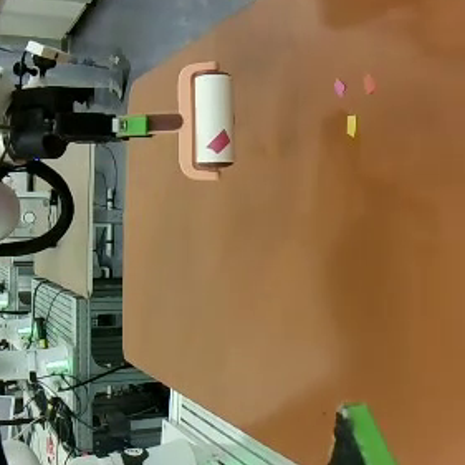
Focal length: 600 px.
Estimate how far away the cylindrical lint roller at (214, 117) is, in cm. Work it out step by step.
Actual size: about 10.5 cm
Endpoints: (214, 73), (214, 164)
Size in the image = 164 - 73 = 91 px
Distance = focal length * actual size / size in the image = 600 * 10.5 / 91 = 69.2 cm
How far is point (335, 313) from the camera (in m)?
0.644
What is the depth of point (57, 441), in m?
2.482
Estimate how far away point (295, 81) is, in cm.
71.2
